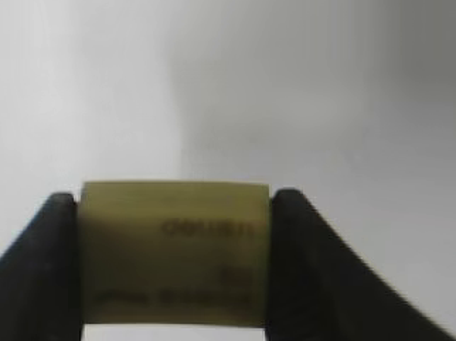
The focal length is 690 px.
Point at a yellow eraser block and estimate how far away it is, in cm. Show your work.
Location: (173, 251)
Edges: (81, 251), (268, 255)
Apparent span = sqrt((268 - 81)^2 + (255 - 251)^2) = 187 px
Actual span: about 2.9 cm
Depth = focal length * actual span / apparent span = 690 * 2.9 / 187 = 10.7 cm
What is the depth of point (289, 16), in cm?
16.4
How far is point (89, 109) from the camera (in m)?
0.176
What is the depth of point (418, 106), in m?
0.169
